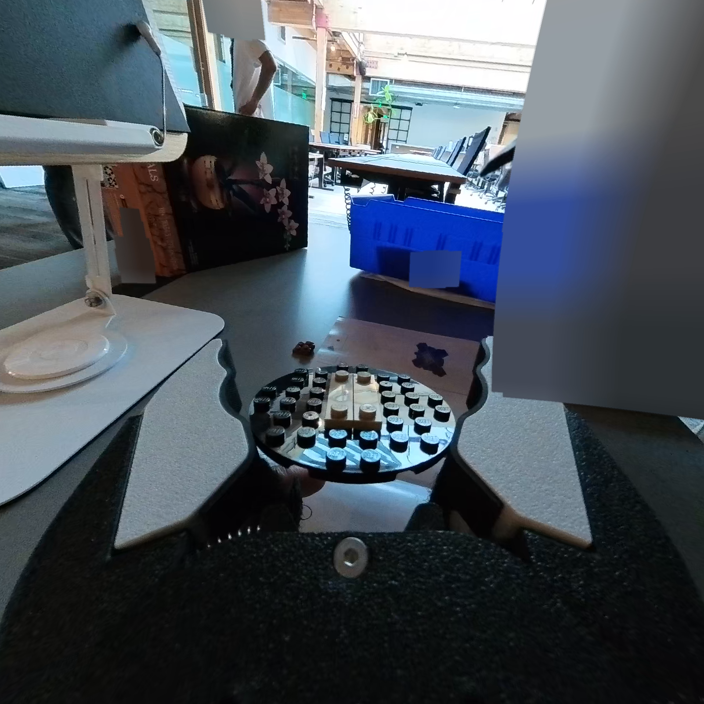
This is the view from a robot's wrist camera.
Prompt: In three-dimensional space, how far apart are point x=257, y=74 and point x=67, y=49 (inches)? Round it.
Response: 80

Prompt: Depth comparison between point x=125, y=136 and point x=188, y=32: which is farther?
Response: point x=188, y=32

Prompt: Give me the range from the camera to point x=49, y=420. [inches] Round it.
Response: 8

